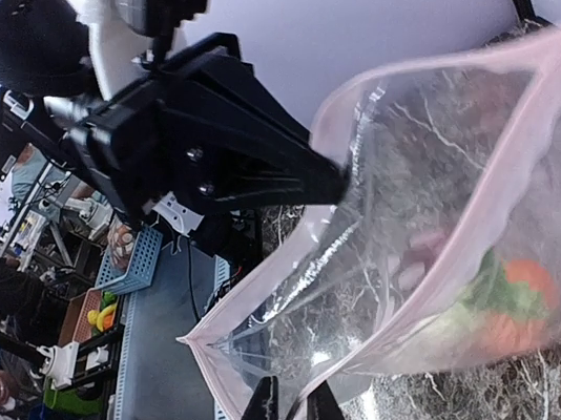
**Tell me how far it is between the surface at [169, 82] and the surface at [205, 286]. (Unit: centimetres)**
64.9

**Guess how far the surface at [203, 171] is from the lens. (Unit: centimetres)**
15.6

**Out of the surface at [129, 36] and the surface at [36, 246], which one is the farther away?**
surface at [36, 246]

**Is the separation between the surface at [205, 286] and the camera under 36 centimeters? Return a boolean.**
false

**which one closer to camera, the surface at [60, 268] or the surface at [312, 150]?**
surface at [312, 150]

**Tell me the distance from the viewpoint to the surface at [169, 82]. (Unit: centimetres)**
14.2

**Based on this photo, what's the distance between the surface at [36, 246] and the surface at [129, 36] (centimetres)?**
380.2

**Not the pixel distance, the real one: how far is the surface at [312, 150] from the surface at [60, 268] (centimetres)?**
379.5

